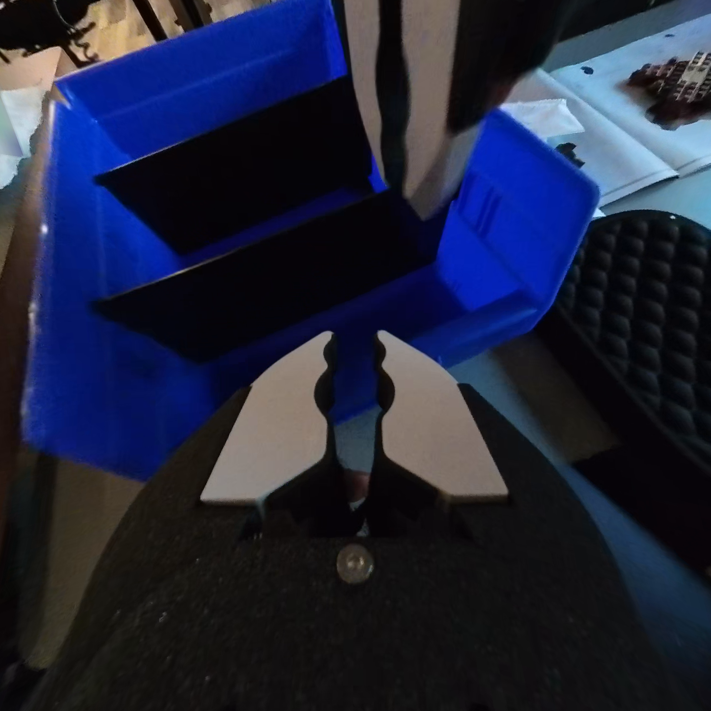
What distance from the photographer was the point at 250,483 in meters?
0.07

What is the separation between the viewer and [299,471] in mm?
68

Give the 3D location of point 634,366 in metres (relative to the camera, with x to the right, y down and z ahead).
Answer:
(0.150, 0.006, 0.160)

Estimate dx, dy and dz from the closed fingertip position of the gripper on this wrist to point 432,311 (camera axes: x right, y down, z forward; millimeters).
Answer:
(54, -22, 65)

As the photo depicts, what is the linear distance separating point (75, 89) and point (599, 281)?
0.39 metres

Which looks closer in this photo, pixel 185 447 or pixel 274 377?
pixel 185 447

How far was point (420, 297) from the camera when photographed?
0.706 feet

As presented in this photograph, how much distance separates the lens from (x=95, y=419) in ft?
0.38

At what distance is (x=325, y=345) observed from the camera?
11.4 cm

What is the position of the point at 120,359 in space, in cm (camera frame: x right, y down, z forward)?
(-11.3, 0.2, 14.3)

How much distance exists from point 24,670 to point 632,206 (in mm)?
479

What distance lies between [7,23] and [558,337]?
217.8 cm

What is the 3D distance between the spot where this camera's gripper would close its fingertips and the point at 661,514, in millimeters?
195

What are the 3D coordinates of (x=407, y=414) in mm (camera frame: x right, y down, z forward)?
(15, 16, 84)

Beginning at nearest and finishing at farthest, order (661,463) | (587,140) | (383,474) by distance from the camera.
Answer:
(383,474)
(661,463)
(587,140)

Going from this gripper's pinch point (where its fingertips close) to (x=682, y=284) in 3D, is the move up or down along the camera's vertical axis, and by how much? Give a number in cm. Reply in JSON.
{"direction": "up", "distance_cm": 3.3}

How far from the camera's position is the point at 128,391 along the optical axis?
0.453ft

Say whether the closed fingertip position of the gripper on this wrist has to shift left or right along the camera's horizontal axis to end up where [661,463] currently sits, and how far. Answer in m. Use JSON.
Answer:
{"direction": "right", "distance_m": 0.154}

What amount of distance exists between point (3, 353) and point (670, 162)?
0.52 metres

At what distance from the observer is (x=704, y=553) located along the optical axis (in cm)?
23.4

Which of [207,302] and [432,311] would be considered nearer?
[207,302]

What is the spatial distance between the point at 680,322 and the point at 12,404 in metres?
0.43

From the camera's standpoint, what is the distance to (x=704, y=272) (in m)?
0.18

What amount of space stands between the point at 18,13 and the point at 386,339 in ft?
6.78

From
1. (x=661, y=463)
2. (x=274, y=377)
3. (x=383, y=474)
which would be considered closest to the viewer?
(x=383, y=474)

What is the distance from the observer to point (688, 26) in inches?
11.90

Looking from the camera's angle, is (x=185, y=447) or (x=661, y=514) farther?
(x=661, y=514)
